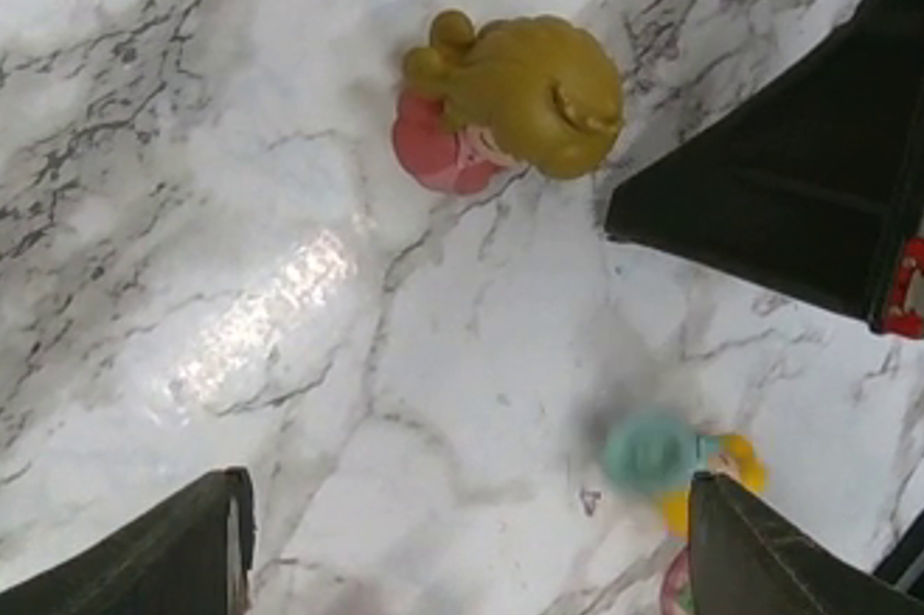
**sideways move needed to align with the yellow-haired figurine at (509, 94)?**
0.6 cm right

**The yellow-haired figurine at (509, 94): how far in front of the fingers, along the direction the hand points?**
10.4 cm

